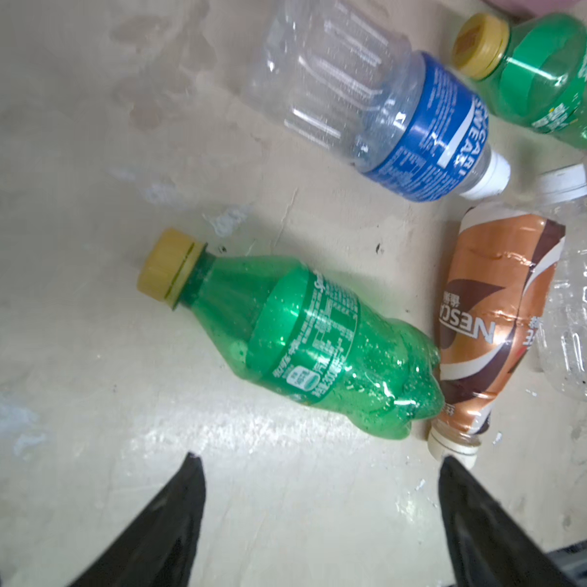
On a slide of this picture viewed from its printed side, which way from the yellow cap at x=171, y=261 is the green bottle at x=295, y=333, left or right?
right
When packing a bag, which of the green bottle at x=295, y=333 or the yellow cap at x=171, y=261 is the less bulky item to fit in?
the yellow cap
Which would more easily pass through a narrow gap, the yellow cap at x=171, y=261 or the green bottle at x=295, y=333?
the yellow cap
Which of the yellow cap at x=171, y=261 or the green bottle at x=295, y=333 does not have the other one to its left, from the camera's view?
the yellow cap
